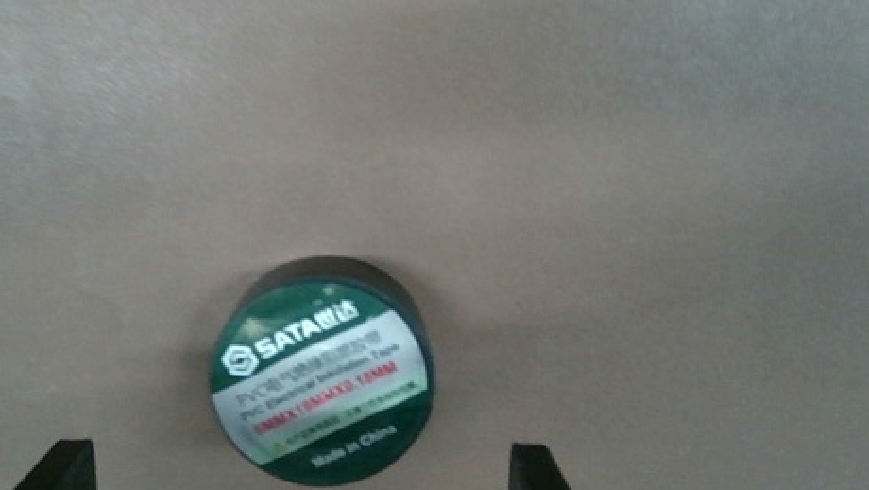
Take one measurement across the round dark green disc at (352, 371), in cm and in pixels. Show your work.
Physical size ≈ 5.0 cm
Opposite edges: (210, 371), (433, 371)
Apparent size = 433 − 210 = 223 px
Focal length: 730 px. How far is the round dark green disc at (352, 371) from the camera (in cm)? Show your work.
Distance = focal length × physical size / apparent size = 730 × 5.0 / 223 = 16.4 cm
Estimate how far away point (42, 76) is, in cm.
17.5
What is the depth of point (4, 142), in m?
0.178
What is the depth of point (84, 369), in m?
0.189
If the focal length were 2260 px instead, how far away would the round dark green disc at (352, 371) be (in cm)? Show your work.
Distance = focal length × physical size / apparent size = 2260 × 5.0 / 223 = 50.7 cm
